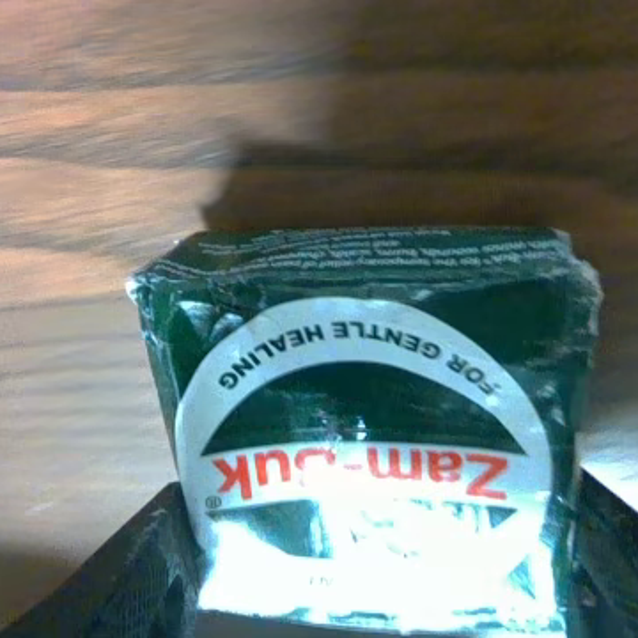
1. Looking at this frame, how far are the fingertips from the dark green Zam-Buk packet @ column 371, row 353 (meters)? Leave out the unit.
0.036
